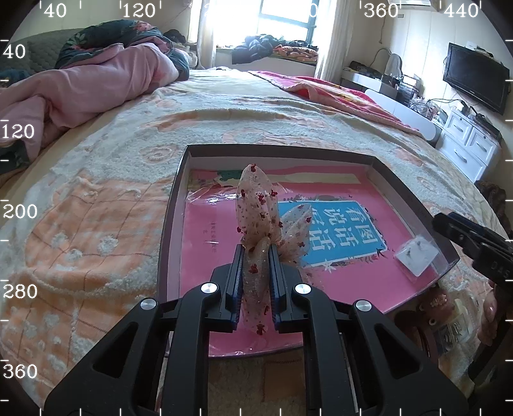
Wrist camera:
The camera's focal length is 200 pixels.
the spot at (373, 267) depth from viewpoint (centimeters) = 16.7
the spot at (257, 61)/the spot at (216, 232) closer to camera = spot at (216, 232)
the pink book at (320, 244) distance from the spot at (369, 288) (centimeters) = 6.7
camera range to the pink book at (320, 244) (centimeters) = 18.1
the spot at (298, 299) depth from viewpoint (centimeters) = 7.0
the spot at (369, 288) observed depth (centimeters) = 14.8
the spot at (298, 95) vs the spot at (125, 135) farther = spot at (298, 95)
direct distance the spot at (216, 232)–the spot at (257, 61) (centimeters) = 271.6
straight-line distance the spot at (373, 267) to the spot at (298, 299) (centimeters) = 14.3
